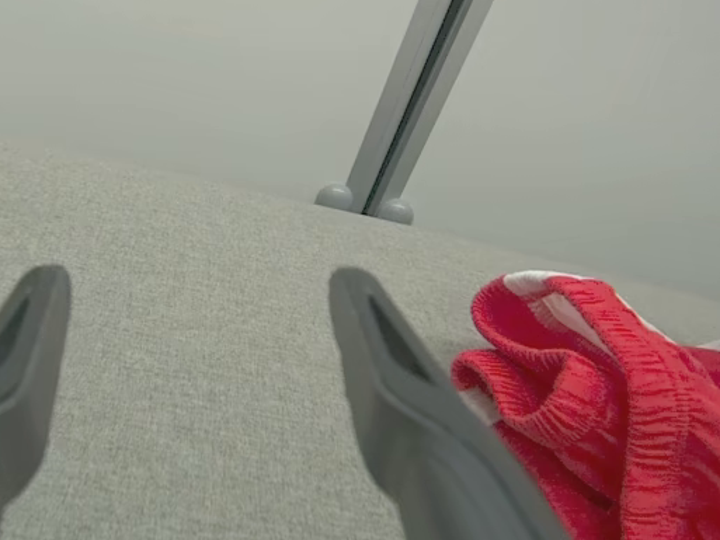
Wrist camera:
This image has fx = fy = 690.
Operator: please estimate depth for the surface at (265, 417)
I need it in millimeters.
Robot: Somewhere near 273 millimeters.
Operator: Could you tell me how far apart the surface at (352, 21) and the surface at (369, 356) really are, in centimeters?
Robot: It's about 65.8 centimeters.
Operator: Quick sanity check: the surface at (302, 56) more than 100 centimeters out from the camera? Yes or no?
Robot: No.
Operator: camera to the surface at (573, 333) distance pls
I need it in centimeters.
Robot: The camera is 28.1 centimeters from the surface at (573, 333).
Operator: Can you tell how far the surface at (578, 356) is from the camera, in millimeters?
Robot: Maybe 271 millimeters.
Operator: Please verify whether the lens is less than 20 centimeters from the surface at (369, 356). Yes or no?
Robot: Yes.
